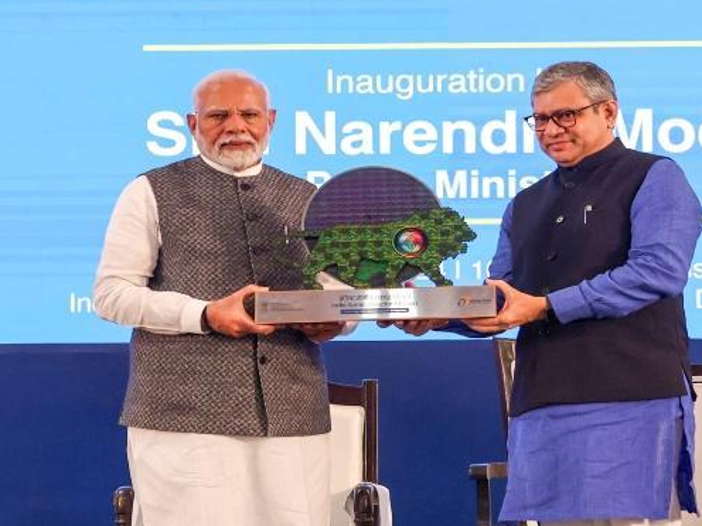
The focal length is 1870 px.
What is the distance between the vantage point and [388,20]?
16.6 ft

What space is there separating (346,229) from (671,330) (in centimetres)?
61

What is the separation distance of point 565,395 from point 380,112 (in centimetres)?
190

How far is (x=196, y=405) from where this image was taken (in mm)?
3186

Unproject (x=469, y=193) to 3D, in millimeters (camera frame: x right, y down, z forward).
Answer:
(313, -186, 4958)

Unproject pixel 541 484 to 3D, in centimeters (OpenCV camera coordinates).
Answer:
(33, 39, 328)

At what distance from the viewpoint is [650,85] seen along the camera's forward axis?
4.99 meters

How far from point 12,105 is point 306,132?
32.2 inches

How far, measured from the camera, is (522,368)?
3332 millimetres

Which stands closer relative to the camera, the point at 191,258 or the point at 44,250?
the point at 191,258

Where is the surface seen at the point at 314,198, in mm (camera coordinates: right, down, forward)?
(-61, -110, 3195)

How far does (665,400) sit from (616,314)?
7.4 inches

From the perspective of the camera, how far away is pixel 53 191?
5.10 m

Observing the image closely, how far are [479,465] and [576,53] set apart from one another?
139 cm

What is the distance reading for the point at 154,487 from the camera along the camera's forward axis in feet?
10.6

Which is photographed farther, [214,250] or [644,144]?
[644,144]

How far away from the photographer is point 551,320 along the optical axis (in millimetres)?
3262

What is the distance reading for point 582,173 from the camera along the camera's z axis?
3.34 metres

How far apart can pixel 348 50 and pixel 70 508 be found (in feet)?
4.90

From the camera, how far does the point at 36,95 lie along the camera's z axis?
513 cm
